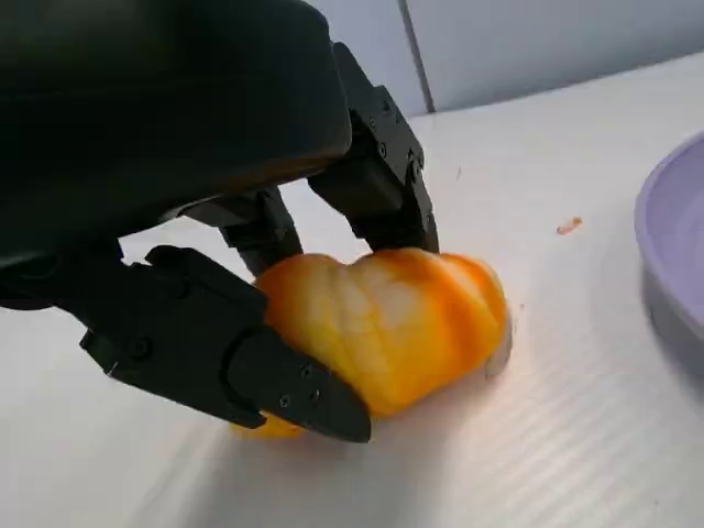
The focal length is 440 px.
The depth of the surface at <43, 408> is 22 centimetres.
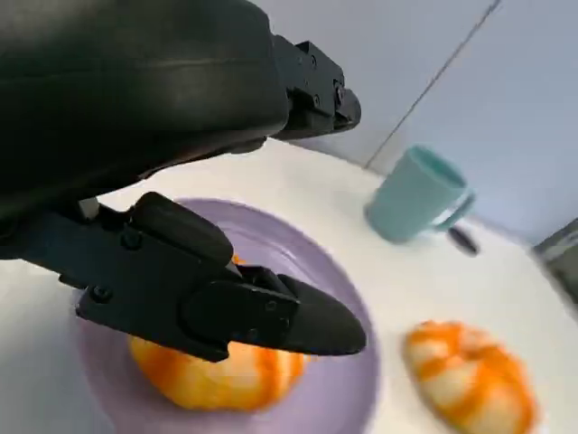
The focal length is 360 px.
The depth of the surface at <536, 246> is 58 centimetres.
